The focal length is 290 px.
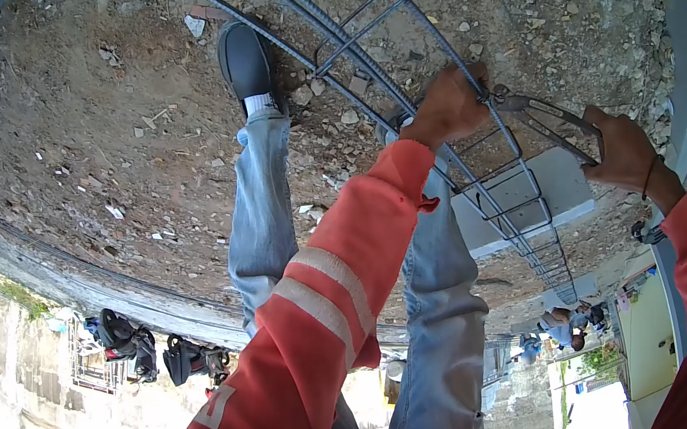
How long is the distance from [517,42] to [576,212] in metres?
0.465

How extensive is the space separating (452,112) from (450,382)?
0.339 metres

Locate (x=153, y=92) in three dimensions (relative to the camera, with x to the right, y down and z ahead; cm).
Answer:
(-44.4, -27.8, 52.9)

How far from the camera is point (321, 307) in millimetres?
197

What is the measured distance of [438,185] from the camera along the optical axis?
1.613 feet

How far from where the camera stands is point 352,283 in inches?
8.47

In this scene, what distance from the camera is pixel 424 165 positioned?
282mm

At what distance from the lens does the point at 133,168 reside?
76.7cm

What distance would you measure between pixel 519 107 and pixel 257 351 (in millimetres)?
384

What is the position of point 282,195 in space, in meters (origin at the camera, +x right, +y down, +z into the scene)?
(-0.103, -0.031, 0.483)

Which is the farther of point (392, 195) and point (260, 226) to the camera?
point (260, 226)

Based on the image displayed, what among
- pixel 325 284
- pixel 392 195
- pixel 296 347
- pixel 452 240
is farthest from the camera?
pixel 452 240

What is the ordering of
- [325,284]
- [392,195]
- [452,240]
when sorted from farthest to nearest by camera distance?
1. [452,240]
2. [392,195]
3. [325,284]

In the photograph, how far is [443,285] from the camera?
417 millimetres

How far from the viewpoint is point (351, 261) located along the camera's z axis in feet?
0.732

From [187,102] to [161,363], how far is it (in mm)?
7537

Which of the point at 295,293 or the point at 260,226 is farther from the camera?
the point at 260,226

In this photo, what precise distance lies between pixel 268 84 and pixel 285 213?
246 mm

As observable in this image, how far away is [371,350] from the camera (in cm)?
25.7

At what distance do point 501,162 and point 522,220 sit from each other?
0.605ft

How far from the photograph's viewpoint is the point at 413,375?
367 mm

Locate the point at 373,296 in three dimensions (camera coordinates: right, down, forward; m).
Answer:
(0.026, 0.070, 0.242)

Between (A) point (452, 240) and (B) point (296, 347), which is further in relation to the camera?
(A) point (452, 240)
